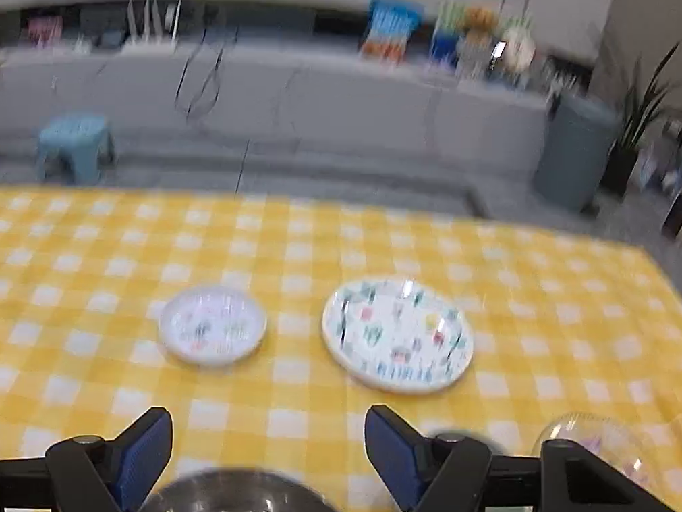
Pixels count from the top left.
Operator: Which of the two, the larger floral-rimmed plate near (394, 334) or the small white plate near (207, 325), is wider in reality?
Robot: the larger floral-rimmed plate
Operator: Compared to the larger floral-rimmed plate near (394, 334), is the yellow checked cloth near (1, 316) more to the left or to the right in this photo?
Robot: left
Operator: one word, left or right: which side of the small white plate near (207, 325) is the yellow checked cloth near (1, 316) on in the picture?
Robot: left
